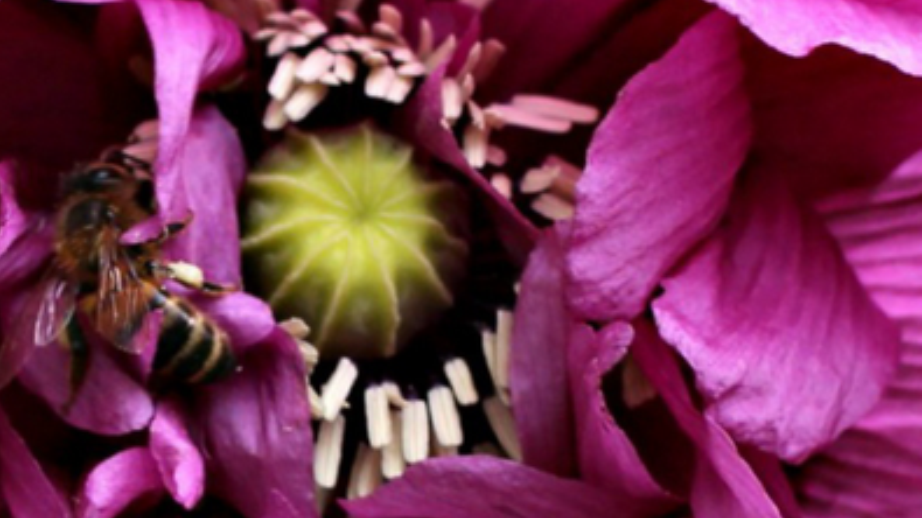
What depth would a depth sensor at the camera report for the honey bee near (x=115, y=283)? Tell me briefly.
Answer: 19.5 cm or so.
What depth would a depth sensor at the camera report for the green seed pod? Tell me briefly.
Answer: Close to 20.3 cm.
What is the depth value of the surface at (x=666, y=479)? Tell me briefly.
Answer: Approximately 19.6 cm.
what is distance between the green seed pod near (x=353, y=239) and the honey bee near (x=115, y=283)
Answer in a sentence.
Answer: I'd say 1.6 cm.
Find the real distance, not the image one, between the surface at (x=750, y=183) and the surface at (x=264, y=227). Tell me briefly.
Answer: Roughly 2.9 cm in a straight line.
